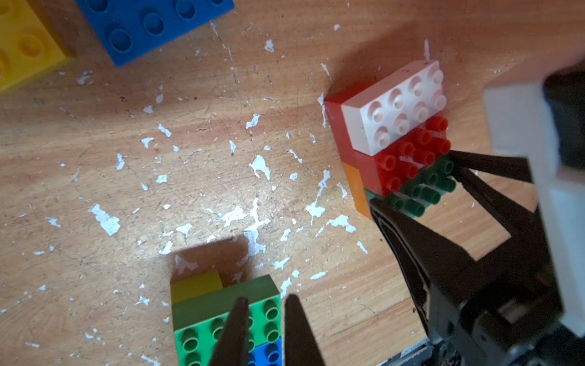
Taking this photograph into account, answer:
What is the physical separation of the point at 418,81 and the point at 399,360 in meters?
0.309

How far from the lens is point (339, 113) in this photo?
0.182 m

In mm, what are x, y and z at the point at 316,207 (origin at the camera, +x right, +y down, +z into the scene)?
(18, 17, 219)

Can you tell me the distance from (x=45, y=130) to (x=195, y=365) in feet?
0.470

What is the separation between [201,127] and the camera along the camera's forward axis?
158 mm

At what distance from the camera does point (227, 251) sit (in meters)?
0.194

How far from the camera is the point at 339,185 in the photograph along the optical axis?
8.76 inches

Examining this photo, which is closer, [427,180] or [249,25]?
[249,25]

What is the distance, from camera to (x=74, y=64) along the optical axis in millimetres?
120

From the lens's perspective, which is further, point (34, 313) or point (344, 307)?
point (344, 307)

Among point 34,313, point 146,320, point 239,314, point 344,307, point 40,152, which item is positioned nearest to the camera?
point 239,314

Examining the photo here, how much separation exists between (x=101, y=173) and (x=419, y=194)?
201 mm

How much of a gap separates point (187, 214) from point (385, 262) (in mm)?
194

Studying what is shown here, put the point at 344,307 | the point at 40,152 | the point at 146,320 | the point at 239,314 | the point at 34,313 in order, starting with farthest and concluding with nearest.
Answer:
1. the point at 344,307
2. the point at 146,320
3. the point at 34,313
4. the point at 40,152
5. the point at 239,314

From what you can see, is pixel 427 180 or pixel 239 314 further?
pixel 427 180

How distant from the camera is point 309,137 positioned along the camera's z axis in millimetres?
196

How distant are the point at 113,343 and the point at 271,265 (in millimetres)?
114

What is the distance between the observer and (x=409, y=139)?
18.6 centimetres

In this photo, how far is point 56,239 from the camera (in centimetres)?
14.1

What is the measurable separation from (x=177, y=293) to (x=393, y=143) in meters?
0.164

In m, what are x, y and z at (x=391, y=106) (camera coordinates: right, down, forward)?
(0.059, -0.044, 0.170)

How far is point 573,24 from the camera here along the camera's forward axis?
0.303m

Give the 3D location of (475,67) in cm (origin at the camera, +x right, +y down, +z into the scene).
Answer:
(16.1, -9.8, 25.3)
